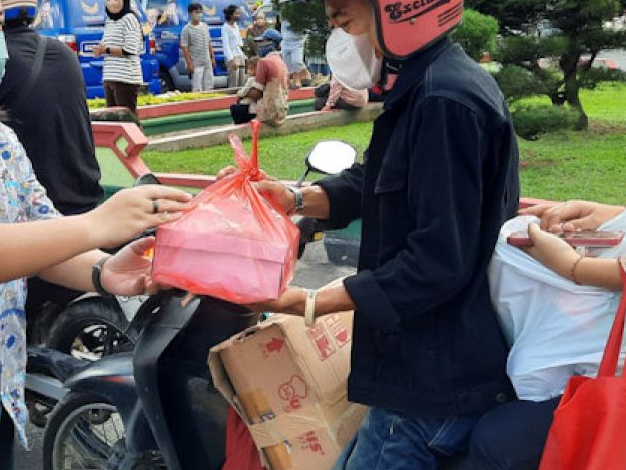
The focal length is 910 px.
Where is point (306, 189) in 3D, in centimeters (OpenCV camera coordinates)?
(-2, -13, 259)

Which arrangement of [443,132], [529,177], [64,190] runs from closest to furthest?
1. [443,132]
2. [64,190]
3. [529,177]

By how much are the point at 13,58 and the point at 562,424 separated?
2.74 m

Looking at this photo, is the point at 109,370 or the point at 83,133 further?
the point at 83,133

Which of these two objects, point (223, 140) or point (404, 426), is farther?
point (223, 140)

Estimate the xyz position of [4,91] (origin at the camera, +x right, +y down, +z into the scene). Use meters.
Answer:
(-1.26, -0.58, 3.64)

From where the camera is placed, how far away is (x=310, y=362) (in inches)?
91.0

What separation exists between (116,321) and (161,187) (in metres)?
1.97

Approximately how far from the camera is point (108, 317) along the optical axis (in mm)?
3825

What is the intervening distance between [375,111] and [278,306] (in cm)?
1150

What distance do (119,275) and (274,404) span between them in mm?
513

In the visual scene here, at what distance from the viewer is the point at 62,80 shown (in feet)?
12.3

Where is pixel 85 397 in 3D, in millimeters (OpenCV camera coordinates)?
(-732, 521, 2942)

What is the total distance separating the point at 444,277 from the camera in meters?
1.91

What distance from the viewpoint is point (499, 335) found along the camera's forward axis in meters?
2.06

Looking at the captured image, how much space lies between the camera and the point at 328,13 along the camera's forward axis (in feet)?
6.99

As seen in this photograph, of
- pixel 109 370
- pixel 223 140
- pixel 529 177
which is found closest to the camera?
pixel 109 370

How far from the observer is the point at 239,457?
2.50m

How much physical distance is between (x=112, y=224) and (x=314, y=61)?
17.0 meters

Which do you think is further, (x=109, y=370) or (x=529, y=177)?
(x=529, y=177)

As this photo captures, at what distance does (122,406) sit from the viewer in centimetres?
274

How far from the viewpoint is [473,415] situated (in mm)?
2076

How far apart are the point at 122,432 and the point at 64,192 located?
124 cm
